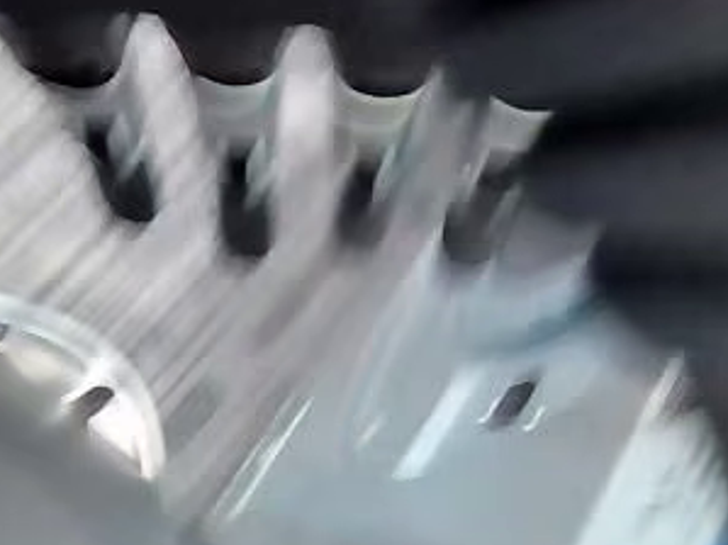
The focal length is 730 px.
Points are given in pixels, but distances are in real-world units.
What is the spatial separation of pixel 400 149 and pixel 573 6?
0.130 meters

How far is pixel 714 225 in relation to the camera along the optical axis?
0.243 ft

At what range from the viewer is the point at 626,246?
8.3cm

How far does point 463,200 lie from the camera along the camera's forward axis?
6.19 inches

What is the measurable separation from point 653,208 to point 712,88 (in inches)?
0.67

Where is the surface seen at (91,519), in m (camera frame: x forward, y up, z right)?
(0.136, -0.046, -0.051)

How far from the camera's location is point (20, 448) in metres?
0.121

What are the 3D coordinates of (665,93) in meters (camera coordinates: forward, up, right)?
(0.064, 0.015, 0.026)

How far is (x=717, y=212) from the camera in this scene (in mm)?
73

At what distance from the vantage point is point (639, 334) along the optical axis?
0.301 feet

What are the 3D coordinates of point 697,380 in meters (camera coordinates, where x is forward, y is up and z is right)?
(0.092, -0.014, 0.043)

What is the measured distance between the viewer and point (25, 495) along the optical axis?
0.389 feet

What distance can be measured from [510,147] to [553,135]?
3.4 cm

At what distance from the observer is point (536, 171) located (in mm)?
82

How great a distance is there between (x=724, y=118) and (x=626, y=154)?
0.010 metres

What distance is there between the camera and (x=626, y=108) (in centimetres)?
6.7

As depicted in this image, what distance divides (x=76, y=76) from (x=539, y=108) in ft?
0.287
